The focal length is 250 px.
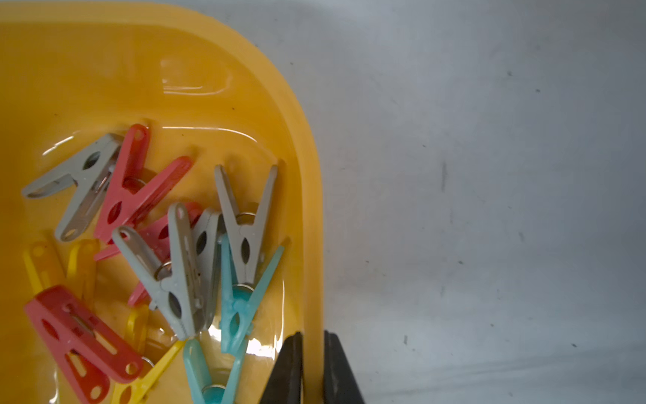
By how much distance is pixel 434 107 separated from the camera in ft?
0.444

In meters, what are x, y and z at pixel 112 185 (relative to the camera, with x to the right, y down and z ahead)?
(-0.100, -0.007, 0.116)

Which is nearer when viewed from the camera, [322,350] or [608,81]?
[322,350]

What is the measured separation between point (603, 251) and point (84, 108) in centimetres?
27.7

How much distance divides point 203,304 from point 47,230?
0.100 metres

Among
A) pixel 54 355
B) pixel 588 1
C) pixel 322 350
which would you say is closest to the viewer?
pixel 322 350

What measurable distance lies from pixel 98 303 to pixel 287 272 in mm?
105

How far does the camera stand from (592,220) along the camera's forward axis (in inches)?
5.51

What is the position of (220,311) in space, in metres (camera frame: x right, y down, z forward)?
(-0.052, 0.051, 0.124)

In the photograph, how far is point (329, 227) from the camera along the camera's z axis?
0.136 m

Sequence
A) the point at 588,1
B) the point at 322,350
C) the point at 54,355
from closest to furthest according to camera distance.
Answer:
the point at 322,350 → the point at 54,355 → the point at 588,1

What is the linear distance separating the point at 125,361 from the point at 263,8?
7.05 inches

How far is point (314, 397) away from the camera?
7.4cm

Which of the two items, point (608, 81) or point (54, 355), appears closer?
point (54, 355)

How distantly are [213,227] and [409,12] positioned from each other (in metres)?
0.141

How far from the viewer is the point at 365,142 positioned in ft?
0.443

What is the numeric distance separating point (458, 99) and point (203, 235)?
14.5cm

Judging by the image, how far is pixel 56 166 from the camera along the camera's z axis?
128 mm

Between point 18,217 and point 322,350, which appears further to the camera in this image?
point 18,217

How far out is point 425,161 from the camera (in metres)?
0.136

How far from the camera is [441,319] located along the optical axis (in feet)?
0.457

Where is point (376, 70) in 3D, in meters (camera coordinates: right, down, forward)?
(0.028, -0.064, 0.134)

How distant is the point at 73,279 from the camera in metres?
0.124
